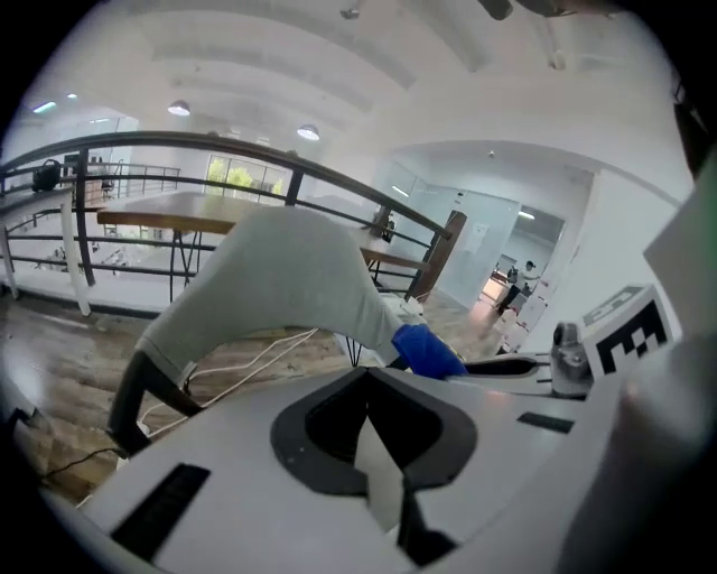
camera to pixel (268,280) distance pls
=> I'd say 0.31 meters.
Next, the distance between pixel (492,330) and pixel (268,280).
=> roughly 3.30 meters
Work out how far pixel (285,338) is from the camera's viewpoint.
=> 0.98 meters from the camera.
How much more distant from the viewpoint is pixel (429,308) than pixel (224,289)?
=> 2.02 meters.
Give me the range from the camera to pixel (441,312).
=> Close to 2.34 meters.
